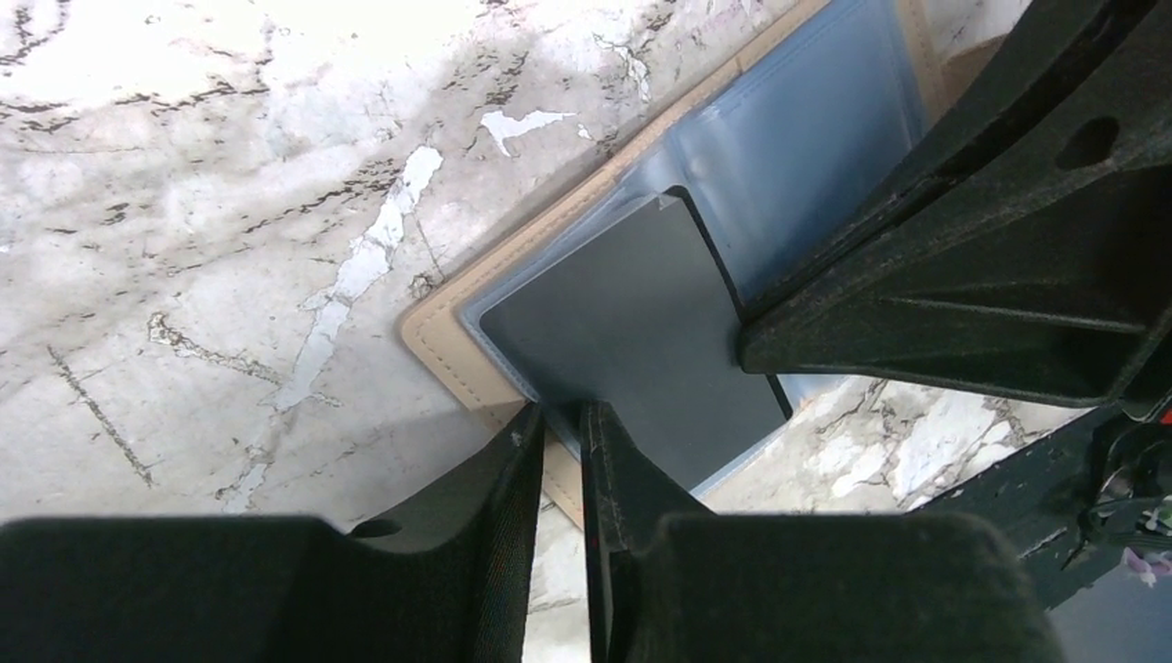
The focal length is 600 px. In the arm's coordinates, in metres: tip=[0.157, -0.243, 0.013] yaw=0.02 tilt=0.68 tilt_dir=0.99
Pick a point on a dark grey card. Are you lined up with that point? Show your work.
Dark grey card: at (612, 332)
Going straight down, the gripper lands at: (560, 411)
Error right in the picture ~ 0.013 m
Error up in the picture ~ 0.020 m
Picture right, in the arm's axes = (cos(yaw), sin(yaw)) = (cos(0.02), sin(0.02)) = (1.000, 0.020)
Picture up, in the arm's axes = (-sin(yaw), cos(yaw)) = (-0.020, 1.000)
Move = error right * picture right + error up * picture up = 0.013 * (1.000, 0.020) + 0.020 * (-0.020, 1.000) = (0.013, 0.020) m
Target = tip + move = (0.157, -0.243) + (0.013, 0.020) = (0.170, -0.223) m
Distance to move = sqrt(0.013**2 + 0.020**2) = 0.024 m
Lined up (within 0.02 m)? 0.024 >= 0.02, so no
